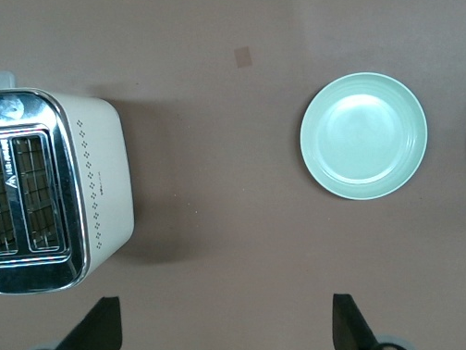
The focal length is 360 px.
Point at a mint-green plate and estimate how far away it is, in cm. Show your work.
Position in the image: (364, 126)
Endpoints: (363, 72), (363, 199)
Apparent size = 199 - 72 = 127 px
Physical size ≈ 20.1 cm
Distance from the camera = focal length × physical size / apparent size = 360 × 20.1 / 127 = 57.0 cm
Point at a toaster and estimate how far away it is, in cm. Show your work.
Position in the image: (42, 191)
Endpoints: (32, 88), (52, 290)
Apparent size = √((52 - 32)² + (290 - 88)²) = 203 px
Physical size ≈ 24.2 cm
Distance from the camera = focal length × physical size / apparent size = 360 × 24.2 / 203 = 42.9 cm
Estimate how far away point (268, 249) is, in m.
0.611
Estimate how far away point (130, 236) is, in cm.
61.1
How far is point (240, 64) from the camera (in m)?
0.572
